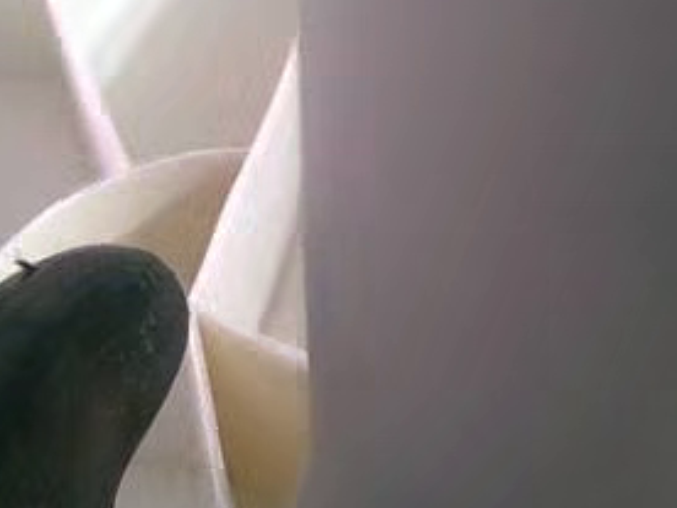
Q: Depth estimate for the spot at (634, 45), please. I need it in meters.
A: Around 0.052 m
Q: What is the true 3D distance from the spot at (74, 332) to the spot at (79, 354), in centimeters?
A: Around 0.2 cm
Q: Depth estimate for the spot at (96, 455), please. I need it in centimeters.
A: Around 7.8 cm
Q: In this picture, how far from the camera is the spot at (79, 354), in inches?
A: Around 3.1 in
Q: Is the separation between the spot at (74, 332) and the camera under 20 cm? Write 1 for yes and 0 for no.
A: 1
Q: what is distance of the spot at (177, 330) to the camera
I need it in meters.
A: Around 0.097 m
